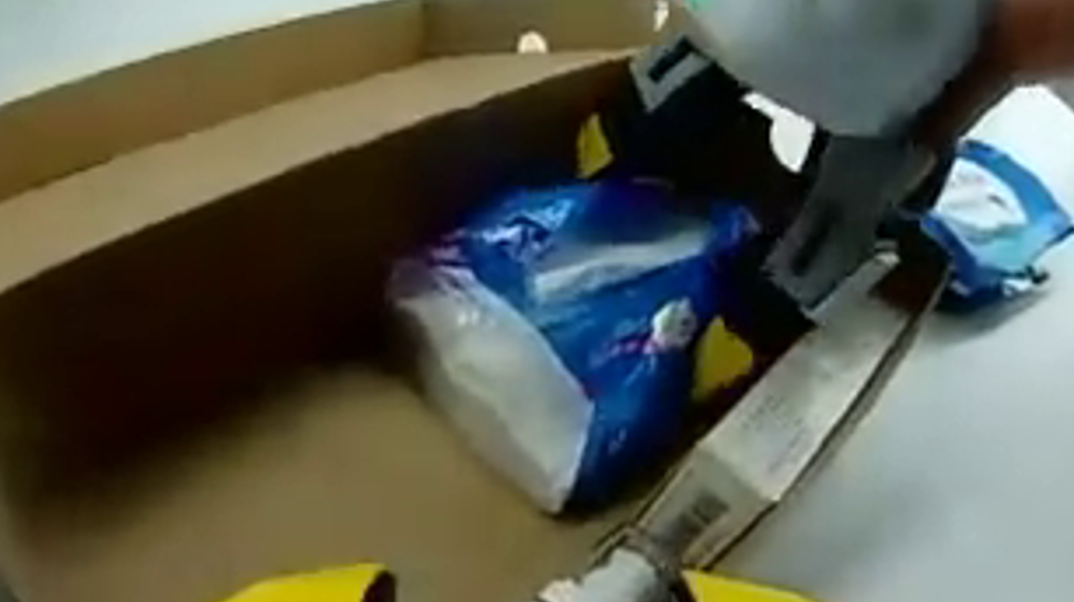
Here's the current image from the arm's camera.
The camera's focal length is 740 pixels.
- What's the grasp width for the blue pack seen at (x=557, y=313)?
A. 5.7 centimetres
B. 10.8 centimetres
C. 39.0 centimetres
D. 20.5 centimetres
- B.
